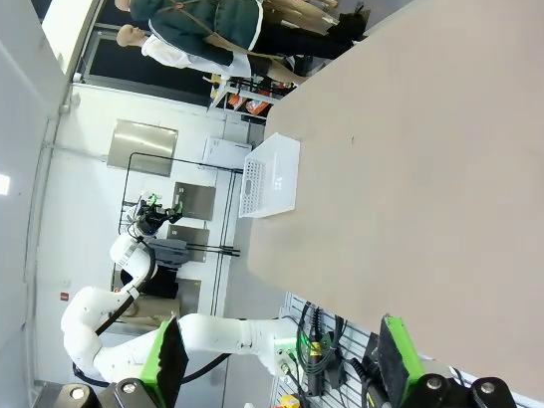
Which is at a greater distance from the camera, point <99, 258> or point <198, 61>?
Point <99, 258>

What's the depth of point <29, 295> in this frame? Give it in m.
3.31 meters

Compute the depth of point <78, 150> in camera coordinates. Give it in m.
3.71 meters

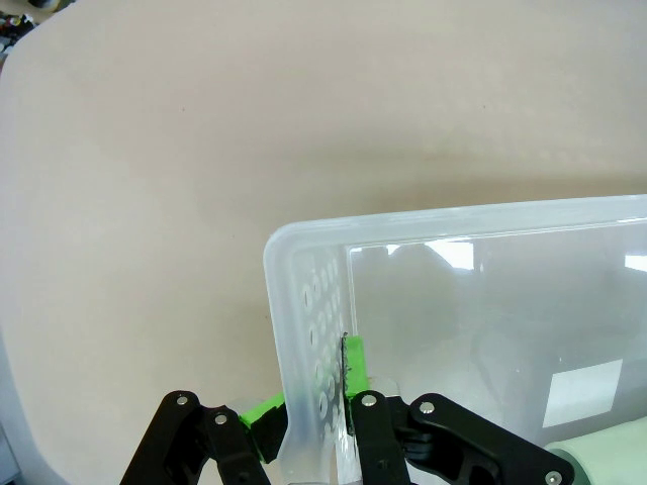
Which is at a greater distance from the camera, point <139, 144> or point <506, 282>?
Point <139, 144>

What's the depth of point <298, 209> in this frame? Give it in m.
0.21 meters

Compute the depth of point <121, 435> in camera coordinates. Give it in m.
0.25 meters

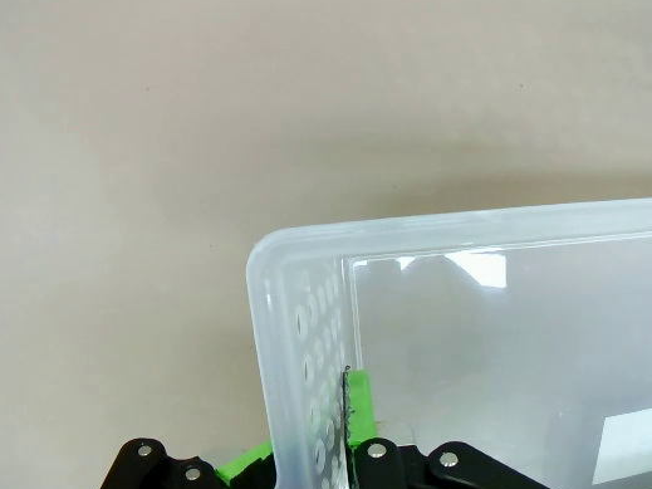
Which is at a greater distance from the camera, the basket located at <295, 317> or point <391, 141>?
Point <391, 141>

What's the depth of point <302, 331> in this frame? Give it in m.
0.12 meters

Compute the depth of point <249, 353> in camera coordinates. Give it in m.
0.22 meters

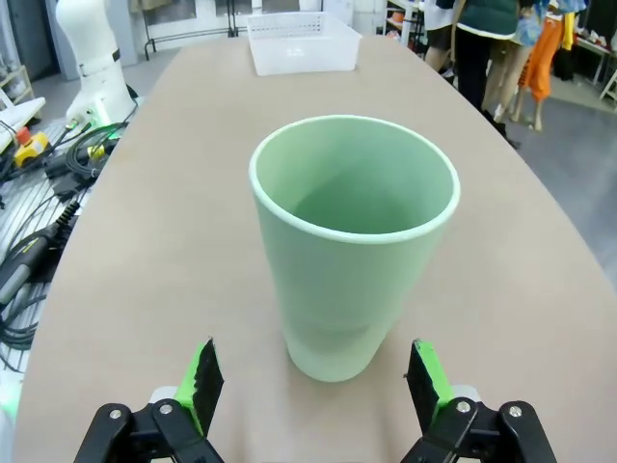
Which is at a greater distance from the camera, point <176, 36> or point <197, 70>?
Point <176, 36>

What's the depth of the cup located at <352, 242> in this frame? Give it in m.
0.11 meters

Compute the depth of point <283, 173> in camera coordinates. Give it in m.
0.17 meters

